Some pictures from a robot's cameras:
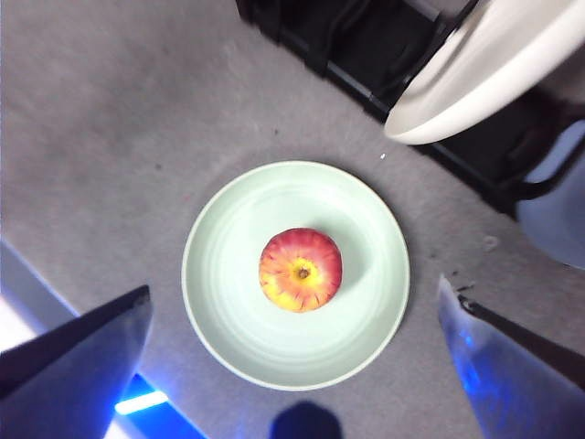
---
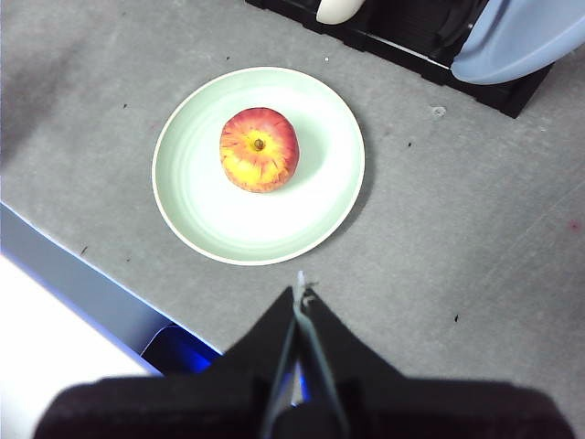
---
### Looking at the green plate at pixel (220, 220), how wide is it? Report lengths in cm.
20.1 cm

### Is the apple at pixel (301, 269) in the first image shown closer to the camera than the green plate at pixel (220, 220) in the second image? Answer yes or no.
yes

